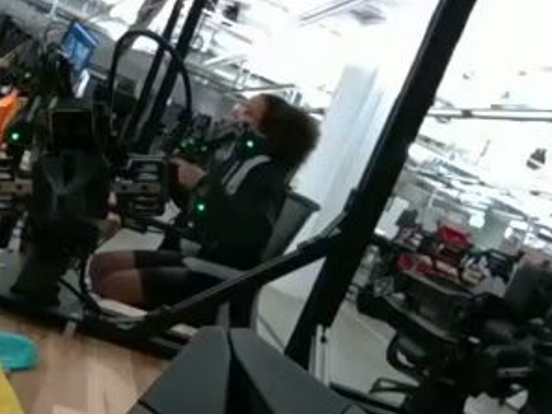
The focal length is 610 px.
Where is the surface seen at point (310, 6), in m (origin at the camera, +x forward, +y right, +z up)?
(5.323, 0.263, 1.678)

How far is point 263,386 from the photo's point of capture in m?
0.079

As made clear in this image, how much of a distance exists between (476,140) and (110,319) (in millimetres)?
4975

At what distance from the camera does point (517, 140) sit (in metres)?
5.256

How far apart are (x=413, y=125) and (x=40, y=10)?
4.712 m

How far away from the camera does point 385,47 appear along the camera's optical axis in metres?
5.307

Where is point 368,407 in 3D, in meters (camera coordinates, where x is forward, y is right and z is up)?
(0.888, 0.132, -0.292)

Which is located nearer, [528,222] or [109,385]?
[109,385]

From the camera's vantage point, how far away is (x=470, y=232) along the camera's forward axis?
17.497ft

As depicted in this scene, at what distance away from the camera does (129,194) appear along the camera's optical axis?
0.625m

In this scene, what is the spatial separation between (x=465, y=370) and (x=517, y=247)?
468.5cm

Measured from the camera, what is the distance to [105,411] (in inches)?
22.15

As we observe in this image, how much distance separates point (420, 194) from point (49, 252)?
191.03 inches

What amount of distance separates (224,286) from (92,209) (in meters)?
0.235

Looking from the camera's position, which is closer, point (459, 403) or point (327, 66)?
point (459, 403)

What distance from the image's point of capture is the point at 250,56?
540.9 cm

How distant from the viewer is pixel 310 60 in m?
5.438

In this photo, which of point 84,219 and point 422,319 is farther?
point 422,319

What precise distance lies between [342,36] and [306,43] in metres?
0.298

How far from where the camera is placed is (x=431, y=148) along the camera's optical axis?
17.596 ft

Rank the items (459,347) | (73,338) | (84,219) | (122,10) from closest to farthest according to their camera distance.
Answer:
(84,219) → (73,338) → (459,347) → (122,10)

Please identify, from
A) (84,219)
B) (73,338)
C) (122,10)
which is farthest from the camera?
(122,10)

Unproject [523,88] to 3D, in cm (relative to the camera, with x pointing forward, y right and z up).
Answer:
(516.6, 190.5, 91.5)
